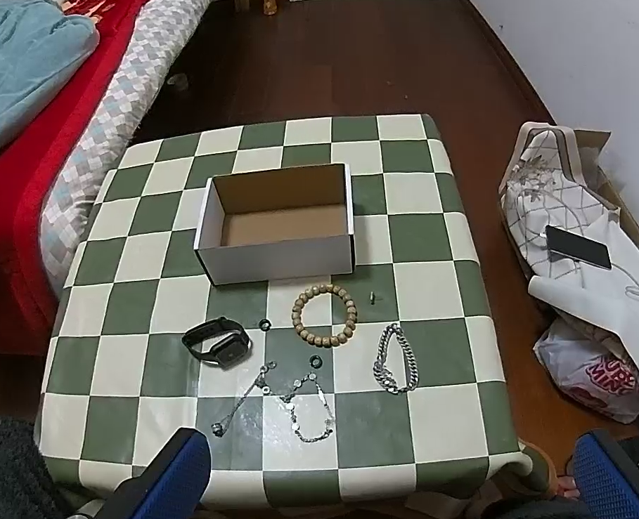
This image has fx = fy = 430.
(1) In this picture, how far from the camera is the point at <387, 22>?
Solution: about 1.936 metres
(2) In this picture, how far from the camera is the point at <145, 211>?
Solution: about 0.625 metres
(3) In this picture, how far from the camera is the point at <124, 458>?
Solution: about 0.408 metres
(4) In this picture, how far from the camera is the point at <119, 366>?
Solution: about 0.476 metres
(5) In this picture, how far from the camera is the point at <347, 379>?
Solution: about 0.440 metres
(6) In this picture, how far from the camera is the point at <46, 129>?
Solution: about 0.746 metres
